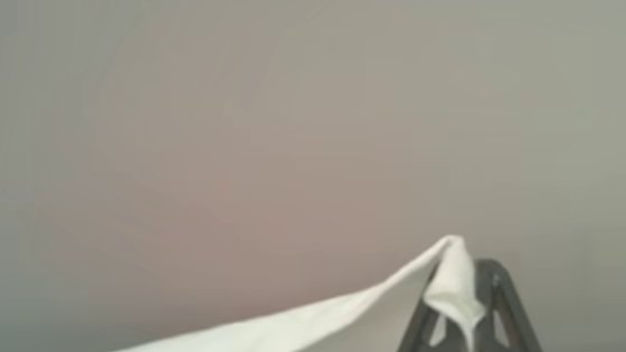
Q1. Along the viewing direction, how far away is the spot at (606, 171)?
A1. 0.327 m

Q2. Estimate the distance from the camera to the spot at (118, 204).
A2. 0.423 m

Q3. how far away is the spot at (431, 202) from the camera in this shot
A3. 0.368 m

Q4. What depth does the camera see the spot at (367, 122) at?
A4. 0.344 m

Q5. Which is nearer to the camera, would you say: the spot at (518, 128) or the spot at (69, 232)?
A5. the spot at (518, 128)

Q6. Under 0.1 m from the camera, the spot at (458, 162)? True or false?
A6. false

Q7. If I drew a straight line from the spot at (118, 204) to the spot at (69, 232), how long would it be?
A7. 0.052 m

